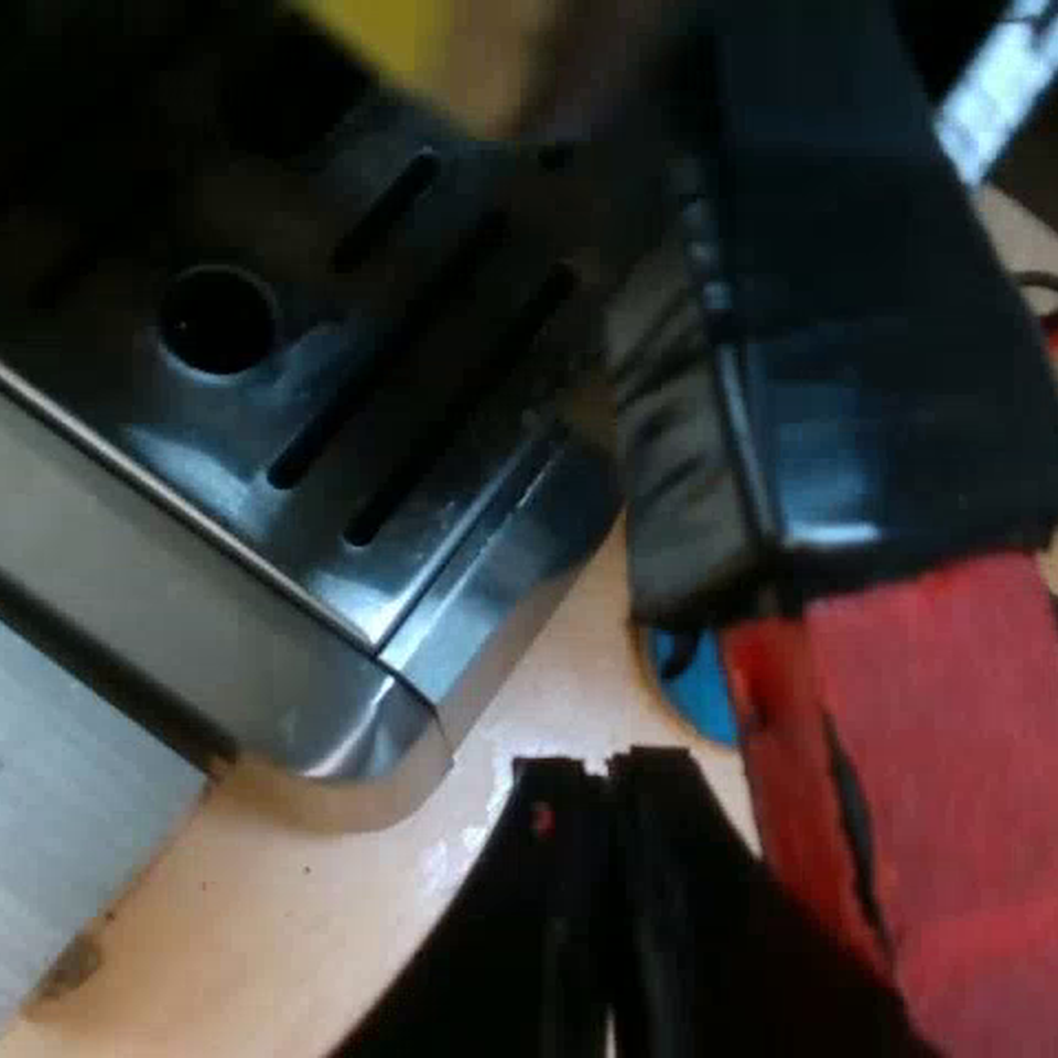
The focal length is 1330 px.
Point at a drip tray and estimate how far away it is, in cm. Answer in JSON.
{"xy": [298, 314], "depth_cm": 22.7}
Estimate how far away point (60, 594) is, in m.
0.212
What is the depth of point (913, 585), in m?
0.092
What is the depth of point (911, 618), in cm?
9.2
